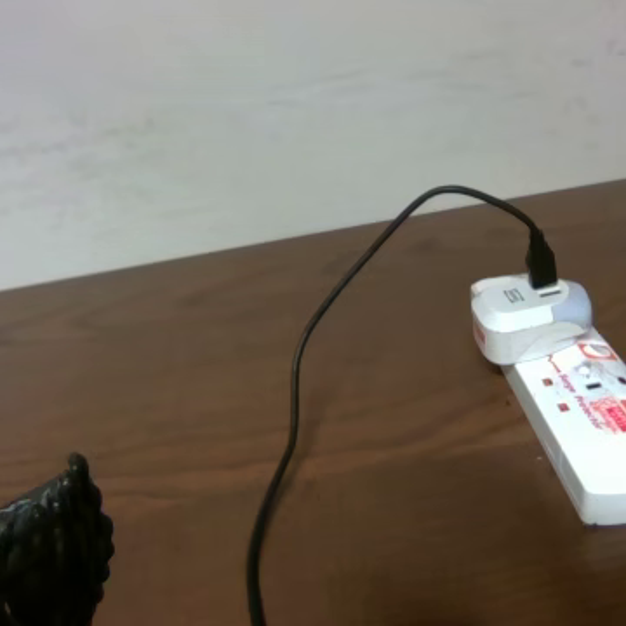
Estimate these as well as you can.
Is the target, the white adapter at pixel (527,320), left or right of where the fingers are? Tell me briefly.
Going by the photo, right.
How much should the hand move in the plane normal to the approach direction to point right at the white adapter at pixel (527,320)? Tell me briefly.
Move the gripper 9.0 centimeters right and 7.1 centimeters down.
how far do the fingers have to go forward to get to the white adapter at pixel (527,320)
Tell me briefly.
22.6 centimeters in the pointing direction.
